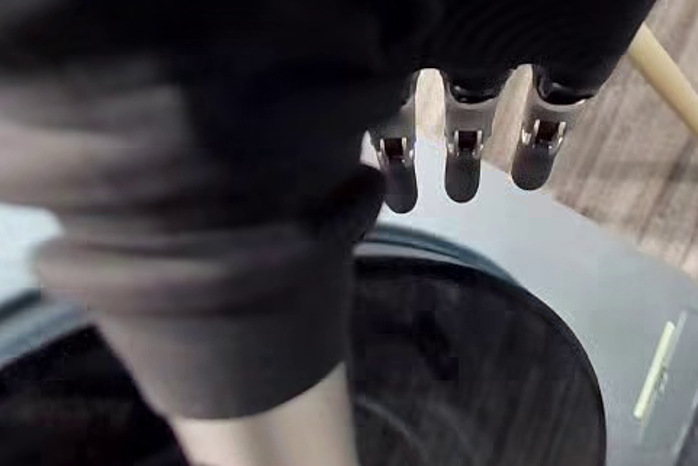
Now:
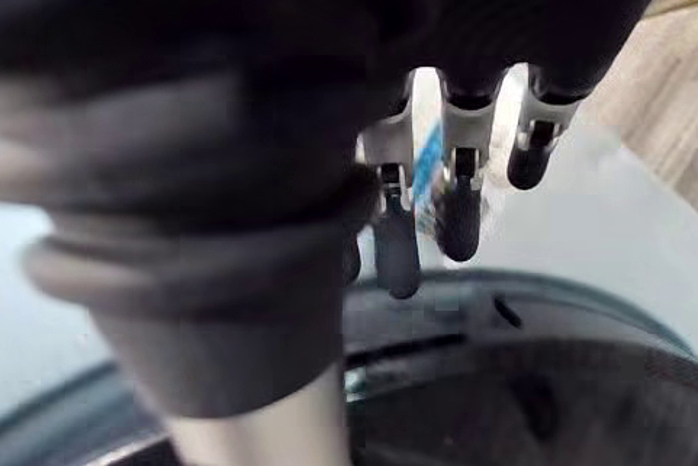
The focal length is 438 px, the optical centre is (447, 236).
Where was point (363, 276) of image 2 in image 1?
hidden
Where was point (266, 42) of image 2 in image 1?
on the gripper
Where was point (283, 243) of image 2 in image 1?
on the gripper
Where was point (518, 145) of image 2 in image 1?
on the gripper
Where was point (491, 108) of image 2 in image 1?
on the gripper
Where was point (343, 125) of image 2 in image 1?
on the gripper
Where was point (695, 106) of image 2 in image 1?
hidden
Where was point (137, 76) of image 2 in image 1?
on the gripper
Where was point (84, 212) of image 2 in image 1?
on the gripper
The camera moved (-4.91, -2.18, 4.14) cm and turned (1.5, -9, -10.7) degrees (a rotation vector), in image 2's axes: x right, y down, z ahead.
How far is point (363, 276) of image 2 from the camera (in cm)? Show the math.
In image 1: hidden, so can't triangulate
Depth by eye: about 14.1 cm
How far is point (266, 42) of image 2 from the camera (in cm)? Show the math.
In image 1: it moves with the camera, so can't triangulate
Depth by eye: about 4.0 cm
